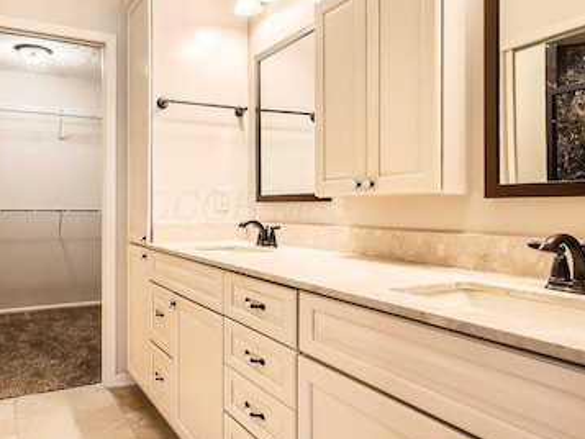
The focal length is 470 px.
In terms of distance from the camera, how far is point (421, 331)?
0.85m

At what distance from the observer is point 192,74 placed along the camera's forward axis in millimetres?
2484

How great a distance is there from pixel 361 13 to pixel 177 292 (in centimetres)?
126

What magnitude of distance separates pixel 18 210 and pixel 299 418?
4.14 meters

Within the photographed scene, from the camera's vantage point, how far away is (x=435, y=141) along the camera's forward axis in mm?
1407

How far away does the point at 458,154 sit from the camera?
56.6 inches

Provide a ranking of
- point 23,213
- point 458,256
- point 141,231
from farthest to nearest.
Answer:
point 23,213, point 141,231, point 458,256

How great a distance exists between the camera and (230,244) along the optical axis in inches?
93.6

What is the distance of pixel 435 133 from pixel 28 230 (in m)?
4.25

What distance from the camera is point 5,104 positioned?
4179 mm

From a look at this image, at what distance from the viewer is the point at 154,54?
2387mm

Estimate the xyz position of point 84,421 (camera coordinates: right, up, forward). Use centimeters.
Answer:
(-102, -99, 224)

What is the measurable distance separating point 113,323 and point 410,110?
212 cm

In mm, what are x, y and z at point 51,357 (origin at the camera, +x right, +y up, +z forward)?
(-1647, -944, 3104)

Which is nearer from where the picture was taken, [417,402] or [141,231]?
[417,402]

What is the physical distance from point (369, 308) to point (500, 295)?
15.7 inches

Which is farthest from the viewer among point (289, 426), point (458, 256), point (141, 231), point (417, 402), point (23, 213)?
point (23, 213)

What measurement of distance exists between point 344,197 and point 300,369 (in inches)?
35.4

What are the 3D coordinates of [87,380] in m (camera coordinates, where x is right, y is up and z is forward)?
(-1.23, -0.96, 2.75)

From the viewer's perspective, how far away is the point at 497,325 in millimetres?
745

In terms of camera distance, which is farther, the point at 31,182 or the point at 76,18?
the point at 31,182

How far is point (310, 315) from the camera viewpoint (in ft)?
3.74

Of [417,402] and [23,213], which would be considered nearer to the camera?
[417,402]
